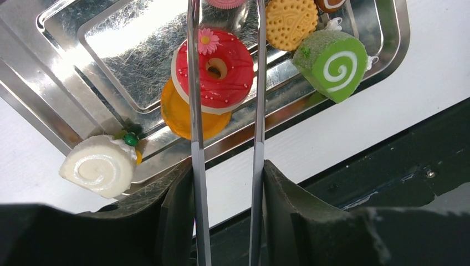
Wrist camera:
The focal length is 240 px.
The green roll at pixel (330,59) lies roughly 11.7 cm from the fingertips.
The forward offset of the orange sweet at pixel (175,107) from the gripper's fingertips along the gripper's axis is 6.3 cm.
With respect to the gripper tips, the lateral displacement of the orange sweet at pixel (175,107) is 4.9 cm left.
